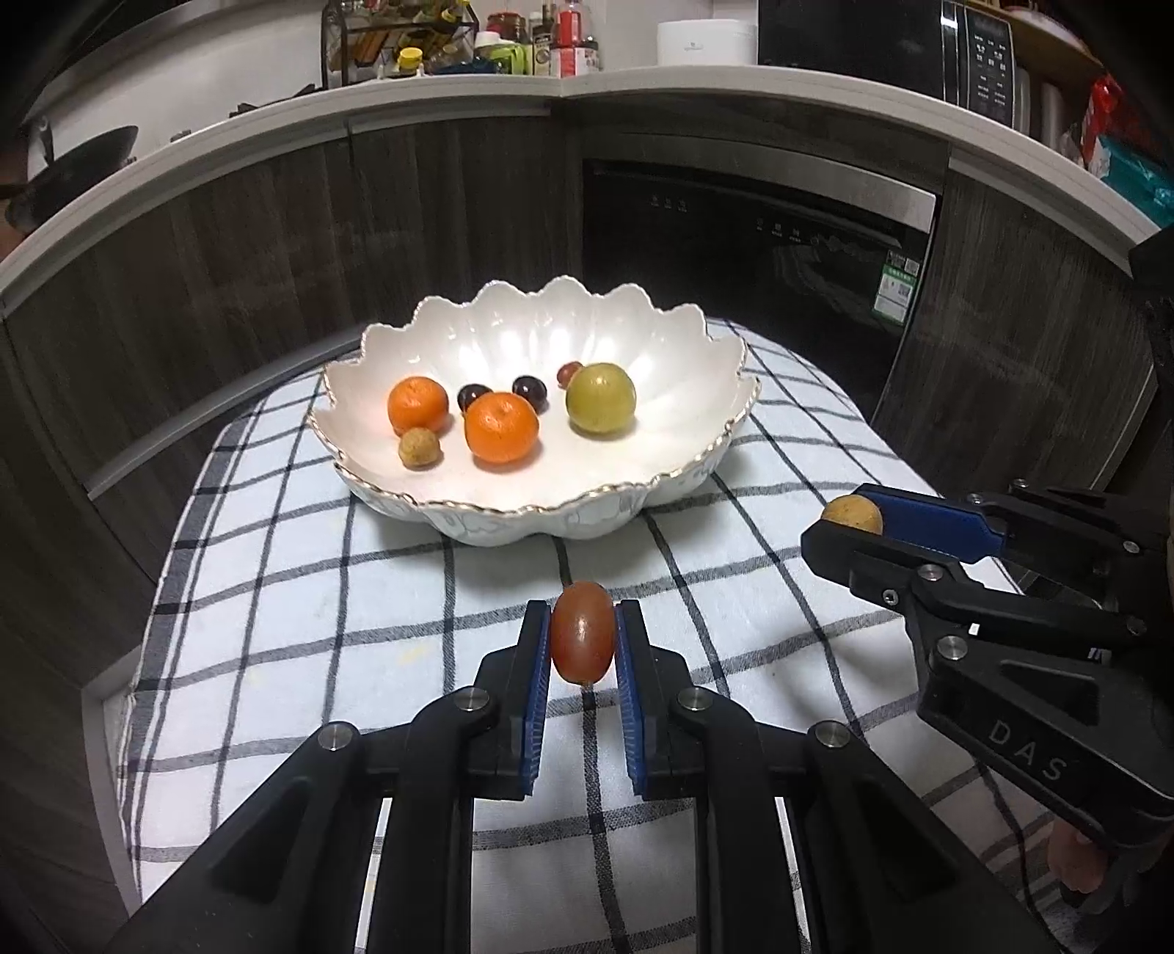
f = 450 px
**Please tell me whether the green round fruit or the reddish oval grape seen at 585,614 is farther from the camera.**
The green round fruit

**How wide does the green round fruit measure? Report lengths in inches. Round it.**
2 inches

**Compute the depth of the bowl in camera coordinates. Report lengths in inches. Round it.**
11 inches

